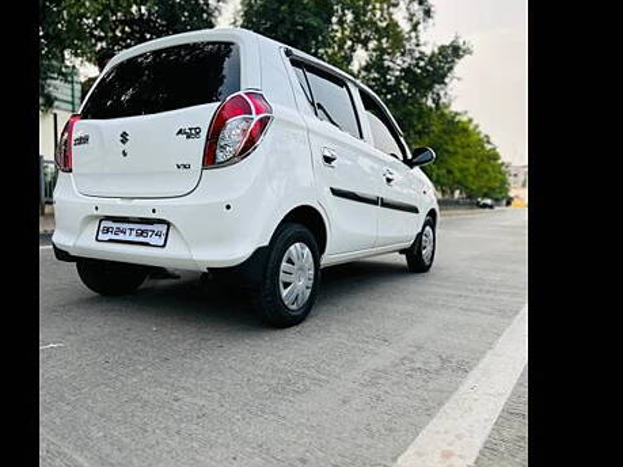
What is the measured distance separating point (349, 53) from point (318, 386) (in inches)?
356

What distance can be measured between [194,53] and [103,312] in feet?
5.49

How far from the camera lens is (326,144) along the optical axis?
10.8 feet

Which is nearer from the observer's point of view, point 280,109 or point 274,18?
point 280,109

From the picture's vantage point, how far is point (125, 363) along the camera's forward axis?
92.7 inches

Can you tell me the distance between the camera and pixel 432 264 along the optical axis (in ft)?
19.1

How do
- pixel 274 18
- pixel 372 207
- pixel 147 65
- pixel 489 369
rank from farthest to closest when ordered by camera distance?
pixel 274 18 → pixel 372 207 → pixel 147 65 → pixel 489 369

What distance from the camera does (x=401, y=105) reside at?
14.0 feet

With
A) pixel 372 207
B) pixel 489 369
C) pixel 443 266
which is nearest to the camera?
pixel 489 369

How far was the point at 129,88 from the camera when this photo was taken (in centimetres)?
310

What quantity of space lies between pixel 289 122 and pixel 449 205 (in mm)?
3525

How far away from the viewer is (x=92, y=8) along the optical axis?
320 inches

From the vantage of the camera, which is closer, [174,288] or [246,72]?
[246,72]

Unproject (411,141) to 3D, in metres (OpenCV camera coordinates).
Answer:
(0.82, -0.75, 4.32)

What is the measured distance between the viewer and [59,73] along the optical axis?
35.3 feet

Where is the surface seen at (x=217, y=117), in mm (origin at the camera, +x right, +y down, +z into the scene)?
(-484, -598, 2680)

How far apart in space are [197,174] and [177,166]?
0.44 ft

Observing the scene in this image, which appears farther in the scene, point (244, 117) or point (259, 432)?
point (244, 117)

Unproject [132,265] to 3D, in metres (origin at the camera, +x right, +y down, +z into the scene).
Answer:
(-1.07, 0.19, 3.06)

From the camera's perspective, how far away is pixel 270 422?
1.80 meters

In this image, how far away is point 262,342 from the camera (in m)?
2.74

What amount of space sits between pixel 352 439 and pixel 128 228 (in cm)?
181

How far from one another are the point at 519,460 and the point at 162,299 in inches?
105
